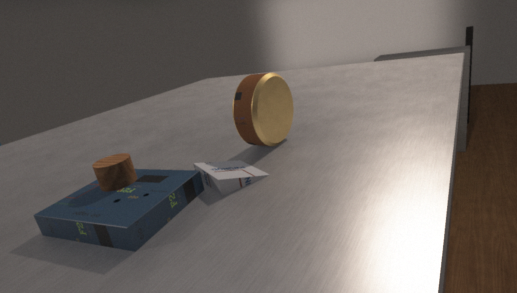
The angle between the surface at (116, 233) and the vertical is 0 degrees.
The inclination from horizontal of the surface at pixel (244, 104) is 64 degrees.
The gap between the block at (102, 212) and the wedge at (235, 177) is 0.6 centimetres.
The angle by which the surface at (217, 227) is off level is 0 degrees.
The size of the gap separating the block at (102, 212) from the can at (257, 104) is 8.1 centimetres.
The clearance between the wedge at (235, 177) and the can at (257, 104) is 2.6 centimetres.
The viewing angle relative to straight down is 71 degrees.
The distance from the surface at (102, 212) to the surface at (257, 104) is 18.0 centimetres.
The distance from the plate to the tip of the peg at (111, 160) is 2.4 centimetres.
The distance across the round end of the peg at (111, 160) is 3.3 centimetres.
